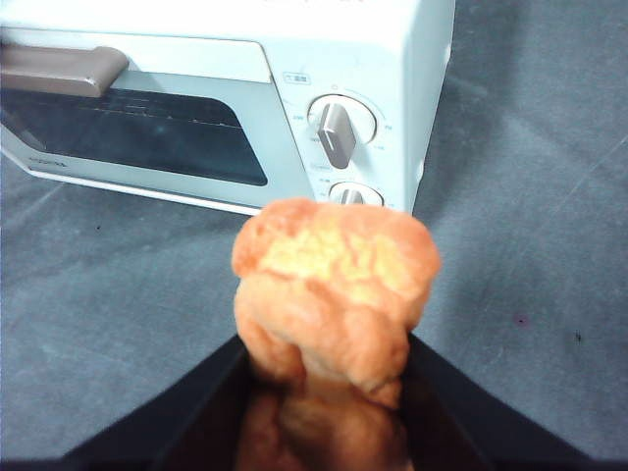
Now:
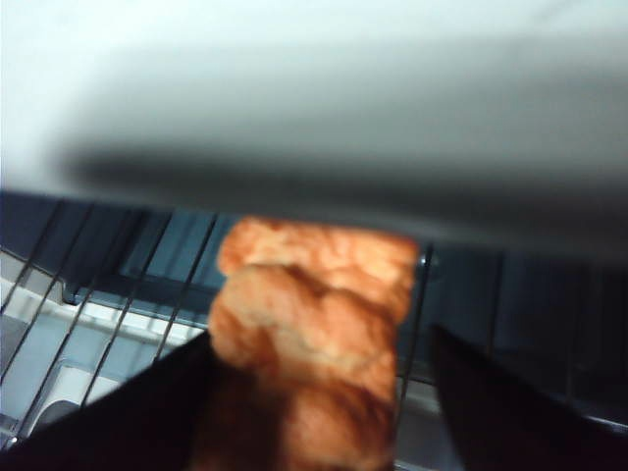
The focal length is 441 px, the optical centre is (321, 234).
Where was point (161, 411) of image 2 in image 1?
on the gripper
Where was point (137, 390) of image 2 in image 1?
on the gripper
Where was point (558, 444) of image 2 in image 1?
on the gripper
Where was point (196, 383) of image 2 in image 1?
on the gripper
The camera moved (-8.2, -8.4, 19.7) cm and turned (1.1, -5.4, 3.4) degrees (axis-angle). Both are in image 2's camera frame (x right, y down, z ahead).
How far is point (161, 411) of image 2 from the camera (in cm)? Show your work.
Same point in image 1: it moves with the camera, so can't triangulate
Depth by eye ≈ 8.8 cm
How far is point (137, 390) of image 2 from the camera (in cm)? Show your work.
Same point in image 1: it moves with the camera, so can't triangulate
Depth by eye ≈ 8.8 cm
